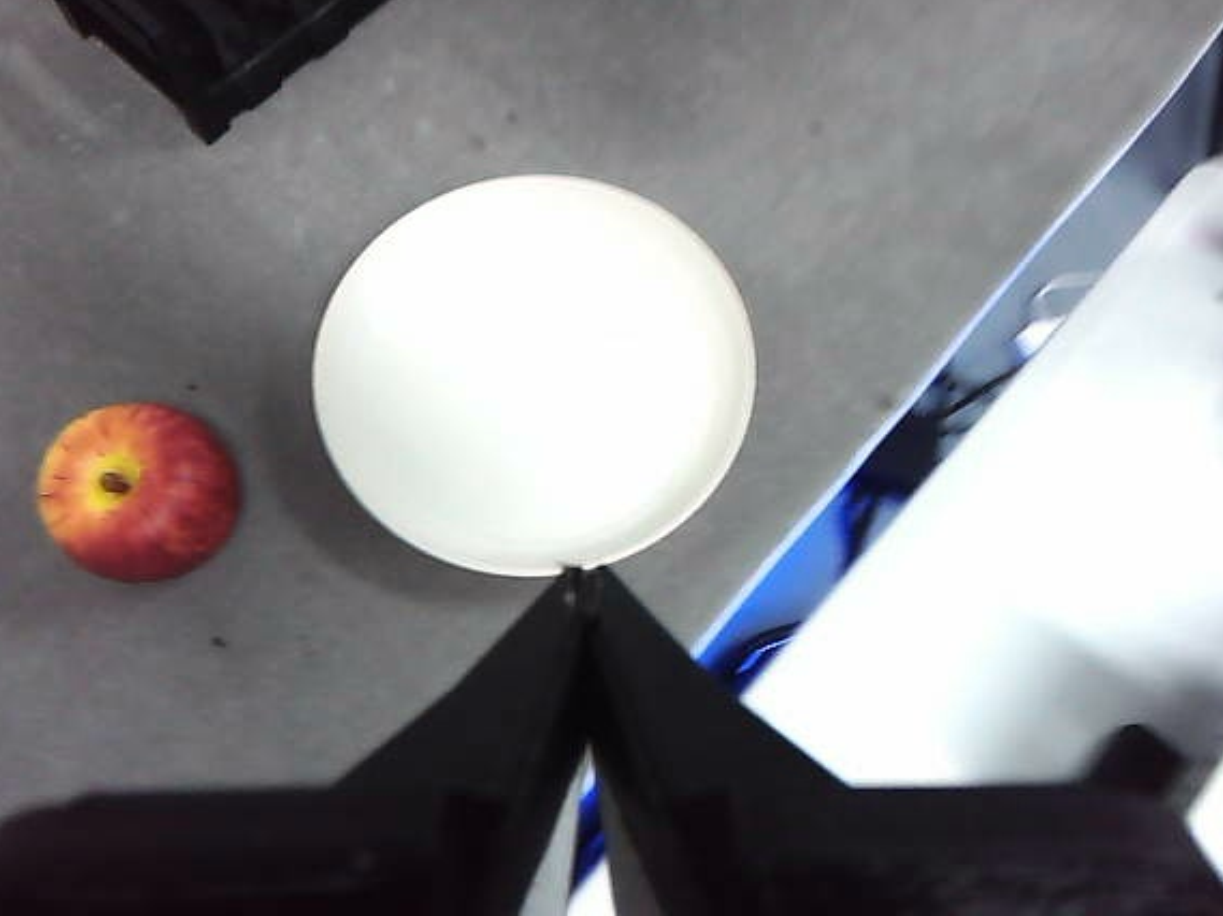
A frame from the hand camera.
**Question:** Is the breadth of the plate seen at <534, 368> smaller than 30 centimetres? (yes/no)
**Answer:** yes

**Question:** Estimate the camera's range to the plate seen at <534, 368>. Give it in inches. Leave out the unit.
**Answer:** 18.0

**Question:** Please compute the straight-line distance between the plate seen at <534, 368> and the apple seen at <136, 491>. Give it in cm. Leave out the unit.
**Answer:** 17.6

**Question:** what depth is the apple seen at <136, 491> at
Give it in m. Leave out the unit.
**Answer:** 0.375

